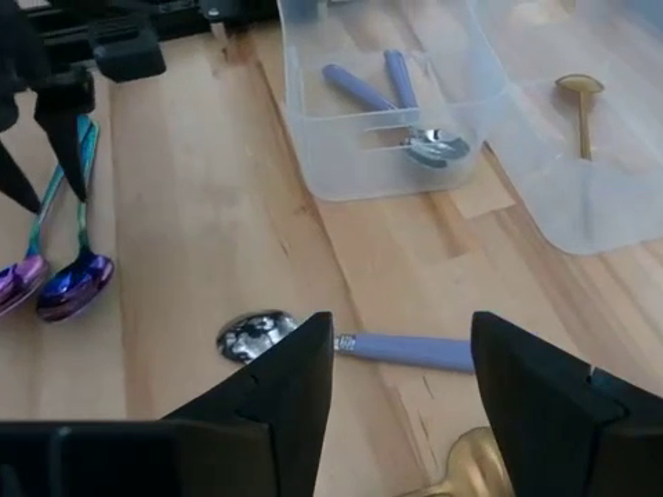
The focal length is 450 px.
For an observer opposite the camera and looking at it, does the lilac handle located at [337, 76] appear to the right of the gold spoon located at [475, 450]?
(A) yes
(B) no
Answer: A
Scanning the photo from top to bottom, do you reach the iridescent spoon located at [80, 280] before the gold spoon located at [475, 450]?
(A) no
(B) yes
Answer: B
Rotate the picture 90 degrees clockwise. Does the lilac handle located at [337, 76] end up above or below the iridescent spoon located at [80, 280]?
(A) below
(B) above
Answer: A
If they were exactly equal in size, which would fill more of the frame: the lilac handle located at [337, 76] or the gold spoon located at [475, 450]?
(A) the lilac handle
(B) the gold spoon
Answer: B
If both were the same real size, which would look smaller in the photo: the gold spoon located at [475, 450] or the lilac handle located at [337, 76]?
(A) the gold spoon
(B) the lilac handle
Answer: B
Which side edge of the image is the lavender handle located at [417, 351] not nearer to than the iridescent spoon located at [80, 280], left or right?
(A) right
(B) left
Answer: B
